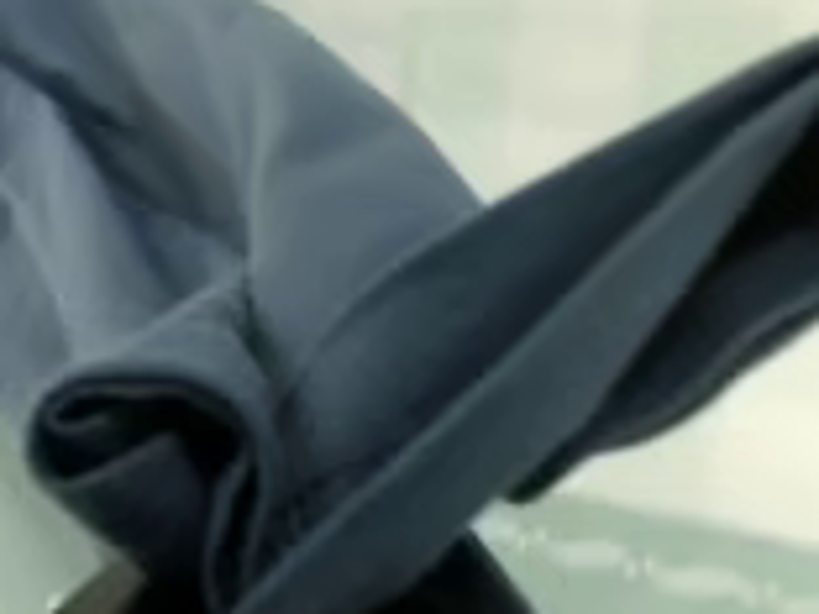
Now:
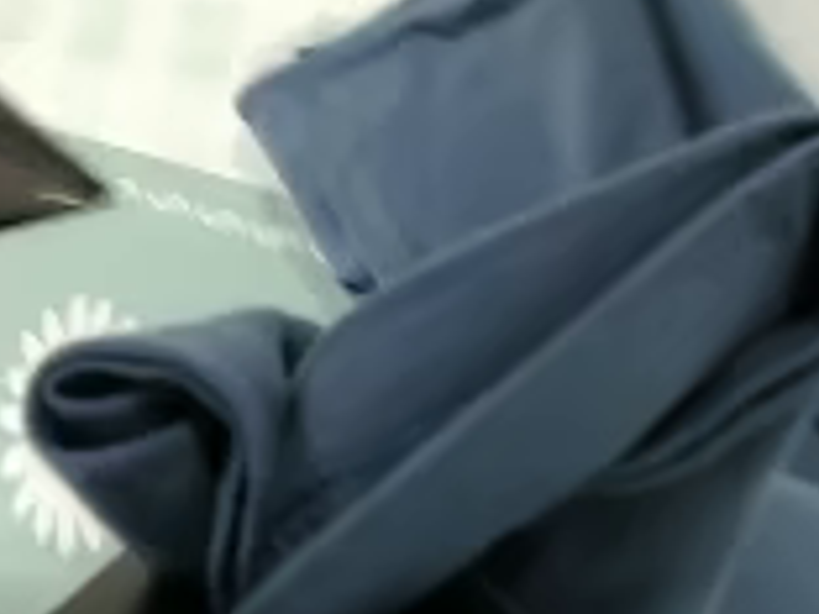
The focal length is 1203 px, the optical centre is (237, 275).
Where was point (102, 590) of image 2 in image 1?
on the gripper
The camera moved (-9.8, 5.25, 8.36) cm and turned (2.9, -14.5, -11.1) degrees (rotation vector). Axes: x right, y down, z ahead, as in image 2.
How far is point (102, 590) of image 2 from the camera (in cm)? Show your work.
Same point in image 1: it moves with the camera, so can't triangulate
Depth by eye: about 14.5 cm
